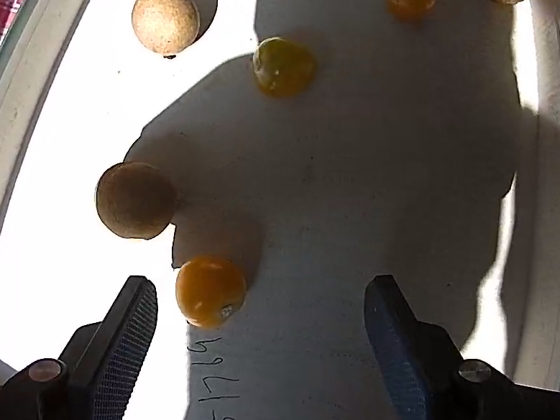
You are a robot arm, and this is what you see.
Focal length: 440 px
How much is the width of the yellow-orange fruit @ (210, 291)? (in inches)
0.8 inches
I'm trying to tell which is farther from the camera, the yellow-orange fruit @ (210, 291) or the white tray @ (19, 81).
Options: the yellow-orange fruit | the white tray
the white tray
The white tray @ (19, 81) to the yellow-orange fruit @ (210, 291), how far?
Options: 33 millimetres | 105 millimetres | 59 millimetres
105 millimetres
